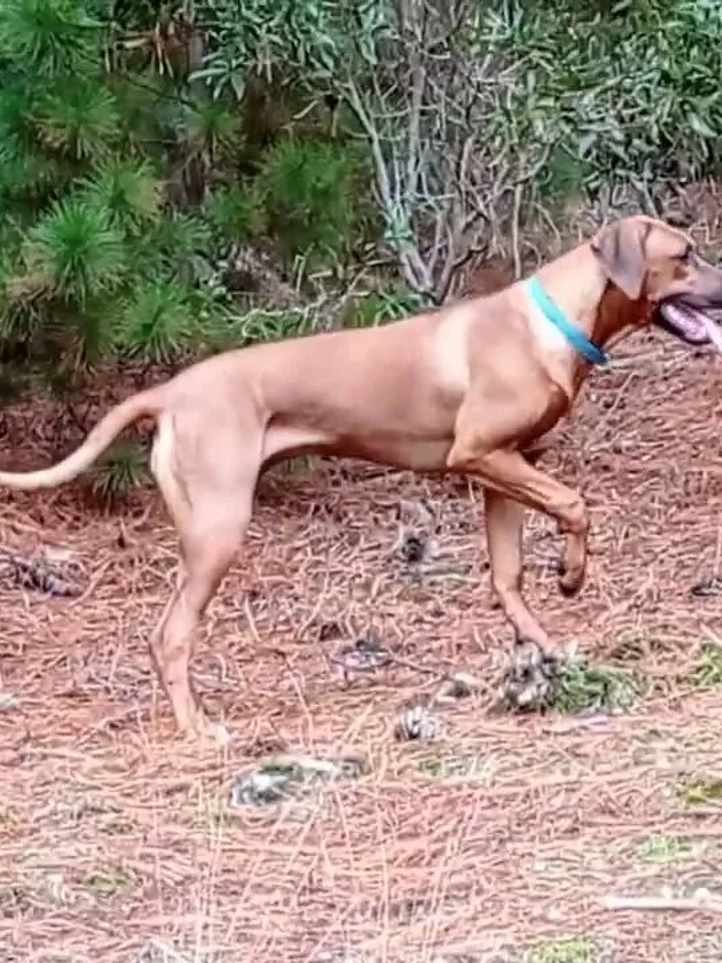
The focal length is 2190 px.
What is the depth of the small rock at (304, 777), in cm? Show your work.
Edges: (231, 800), (361, 760)
Real size ≈ 25.3 cm
Apparent size = √((361 - 231)² + (800 - 760)²) = 136 px
Distance = focal length · real size / apparent size = 2190 · 25.3 / 136 = 407.4 cm
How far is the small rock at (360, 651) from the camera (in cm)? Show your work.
Edges: (337, 663), (386, 646)
Real size ≈ 13.0 cm
Apparent size = √((386 - 337)² + (663 - 646)²) = 52 px
Distance = focal length · real size / apparent size = 2190 · 13.0 / 52 = 547.5 cm
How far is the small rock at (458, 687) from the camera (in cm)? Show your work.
Edges: (435, 693), (486, 682)
Real size ≈ 11.5 cm
Apparent size = √((486 - 435)² + (693 - 682)²) = 52 px
Distance = focal length · real size / apparent size = 2190 · 11.5 / 52 = 484.3 cm
